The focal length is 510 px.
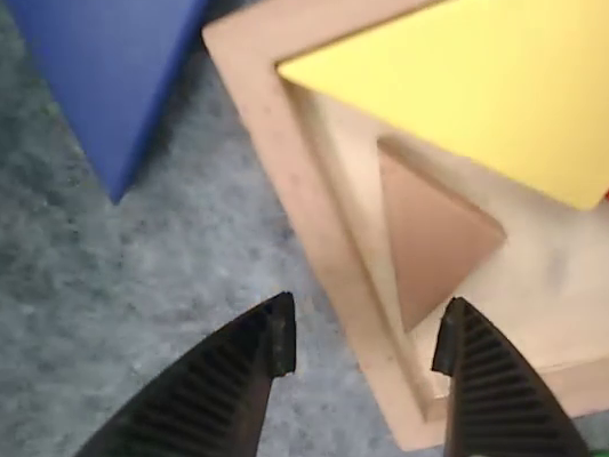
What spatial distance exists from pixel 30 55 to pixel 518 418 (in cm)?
11.3

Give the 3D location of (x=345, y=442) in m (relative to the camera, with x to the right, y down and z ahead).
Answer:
(0.013, 0.065, 0.156)

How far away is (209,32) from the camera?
9.1 cm

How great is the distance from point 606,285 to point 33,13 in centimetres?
13.0

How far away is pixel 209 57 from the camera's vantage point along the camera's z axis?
0.336ft

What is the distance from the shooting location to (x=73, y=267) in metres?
0.129

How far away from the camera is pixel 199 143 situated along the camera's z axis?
0.111 m

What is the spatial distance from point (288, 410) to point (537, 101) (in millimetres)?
107

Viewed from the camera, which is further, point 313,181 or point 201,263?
point 201,263

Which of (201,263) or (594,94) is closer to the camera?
(594,94)

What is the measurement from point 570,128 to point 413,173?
0.030 metres

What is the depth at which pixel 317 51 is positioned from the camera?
0.092 metres

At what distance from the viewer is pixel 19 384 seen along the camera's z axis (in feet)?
0.496

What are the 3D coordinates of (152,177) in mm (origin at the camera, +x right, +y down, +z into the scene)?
(-33, -11, 116)

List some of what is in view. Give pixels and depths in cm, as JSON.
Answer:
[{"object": "small wood-coloured triangle", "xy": [427, 231], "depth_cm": 11.1}, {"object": "yellow triangle", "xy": [530, 70], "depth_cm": 9.0}, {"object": "square wooden tray", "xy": [291, 150], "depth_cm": 10.1}]

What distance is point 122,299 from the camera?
0.439 feet

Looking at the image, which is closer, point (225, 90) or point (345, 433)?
point (225, 90)

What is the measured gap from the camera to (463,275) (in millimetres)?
116
